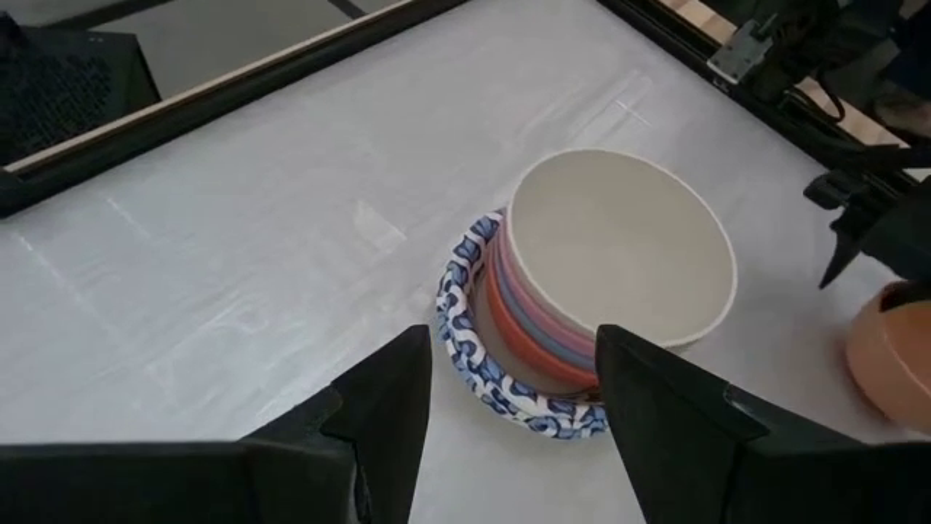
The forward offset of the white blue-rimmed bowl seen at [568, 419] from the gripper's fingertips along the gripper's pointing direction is 11.5 cm.
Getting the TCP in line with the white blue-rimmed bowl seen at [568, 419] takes 4.3 cm to the right and 11.0 cm down.
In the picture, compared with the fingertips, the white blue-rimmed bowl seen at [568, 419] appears lower.
